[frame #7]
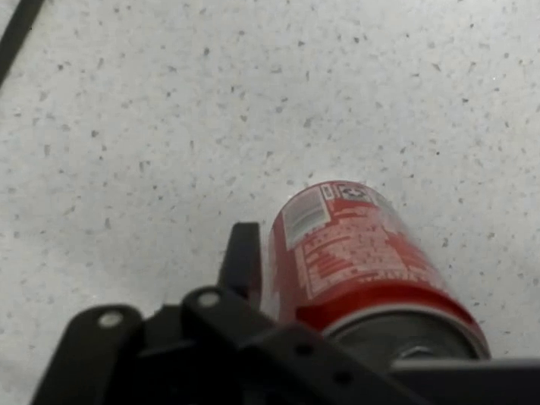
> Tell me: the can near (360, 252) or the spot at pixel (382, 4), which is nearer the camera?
The can near (360, 252) is nearer the lens.
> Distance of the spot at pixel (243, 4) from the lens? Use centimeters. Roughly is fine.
I'd estimate 20 cm.
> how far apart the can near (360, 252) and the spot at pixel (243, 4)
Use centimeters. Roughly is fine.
I get 11 cm.
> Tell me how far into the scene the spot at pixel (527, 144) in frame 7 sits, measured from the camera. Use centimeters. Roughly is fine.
Close to 22 cm.
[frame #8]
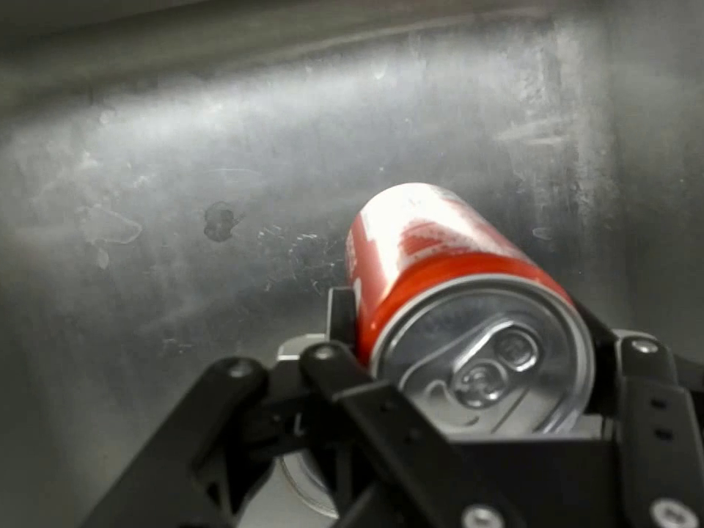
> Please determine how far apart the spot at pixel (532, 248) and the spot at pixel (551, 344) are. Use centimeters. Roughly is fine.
Best guess: 21 cm.
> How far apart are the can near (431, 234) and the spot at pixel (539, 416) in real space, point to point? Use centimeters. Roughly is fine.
Roughly 6 cm in a straight line.
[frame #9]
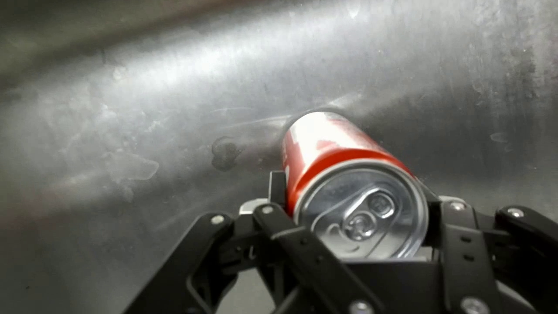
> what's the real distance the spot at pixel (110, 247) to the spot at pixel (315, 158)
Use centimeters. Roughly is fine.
That's roughly 18 cm.
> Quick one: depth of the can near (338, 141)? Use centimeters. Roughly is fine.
Roughly 15 cm from the viewpoint.
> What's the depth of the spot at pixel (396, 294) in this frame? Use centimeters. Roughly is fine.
About 8 cm from the camera.
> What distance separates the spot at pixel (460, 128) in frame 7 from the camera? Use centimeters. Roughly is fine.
Its depth is about 22 cm.
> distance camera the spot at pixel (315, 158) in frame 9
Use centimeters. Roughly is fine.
14 cm.
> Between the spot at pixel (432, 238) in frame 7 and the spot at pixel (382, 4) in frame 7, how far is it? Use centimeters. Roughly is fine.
10 cm
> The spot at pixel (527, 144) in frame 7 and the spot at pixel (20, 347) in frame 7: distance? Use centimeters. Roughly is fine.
Straight line: 23 cm.
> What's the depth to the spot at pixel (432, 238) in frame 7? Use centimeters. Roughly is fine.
Maybe 24 cm.
